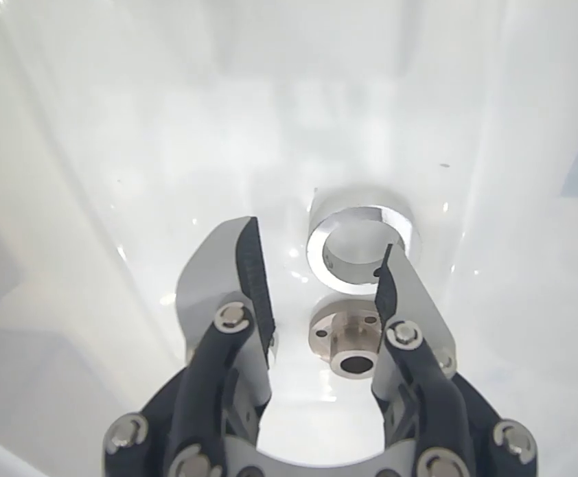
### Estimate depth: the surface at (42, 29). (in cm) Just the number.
12.1

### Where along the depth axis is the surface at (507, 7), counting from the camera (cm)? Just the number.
9.7

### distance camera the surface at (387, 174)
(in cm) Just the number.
13.5

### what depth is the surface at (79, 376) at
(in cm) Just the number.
24.2

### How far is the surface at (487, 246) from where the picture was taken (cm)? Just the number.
14.9

